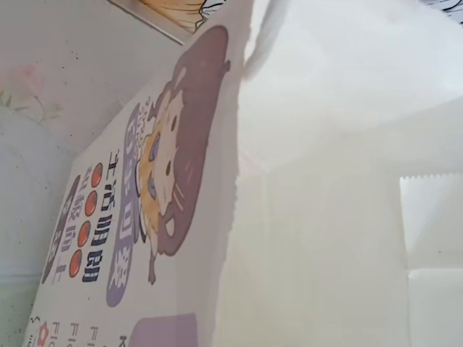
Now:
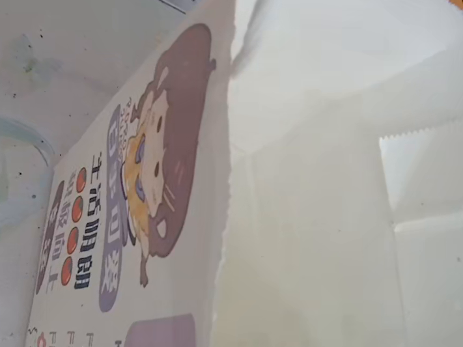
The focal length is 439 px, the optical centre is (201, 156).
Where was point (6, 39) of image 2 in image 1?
[104, 105]
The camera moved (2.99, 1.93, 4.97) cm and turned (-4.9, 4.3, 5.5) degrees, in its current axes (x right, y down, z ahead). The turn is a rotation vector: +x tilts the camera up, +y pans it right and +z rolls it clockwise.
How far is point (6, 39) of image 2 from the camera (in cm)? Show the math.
In image 1: (104, 105)
Lens distortion: small, but non-square pixels can throw off triangulation
Depth by eye ~ 37.0 cm
